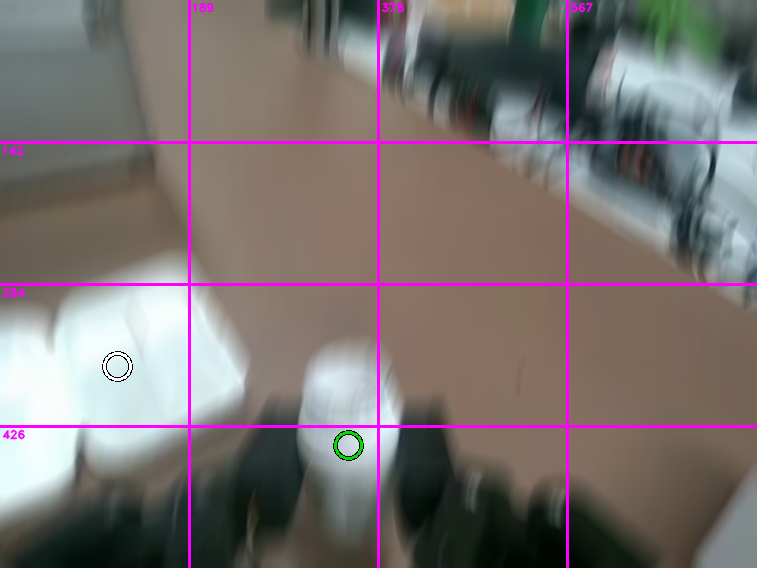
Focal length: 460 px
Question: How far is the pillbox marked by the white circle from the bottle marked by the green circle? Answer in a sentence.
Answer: Taking depth into account, the pillbox marked by the white circle and the bottle marked by the green circle are 173 mm apart.

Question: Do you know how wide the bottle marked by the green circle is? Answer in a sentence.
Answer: For the bottle marked by the green circle, the width is 26 mm.

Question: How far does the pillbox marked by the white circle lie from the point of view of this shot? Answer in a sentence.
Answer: The pillbox marked by the white circle lies at roughly 234 mm from the camera.

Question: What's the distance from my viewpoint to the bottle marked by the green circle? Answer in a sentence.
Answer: The photo places the bottle marked by the green circle at a depth of 117 mm.

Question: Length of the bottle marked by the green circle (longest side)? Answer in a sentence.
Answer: Judging from the image, the bottle marked by the green circle is about 54 mm long.

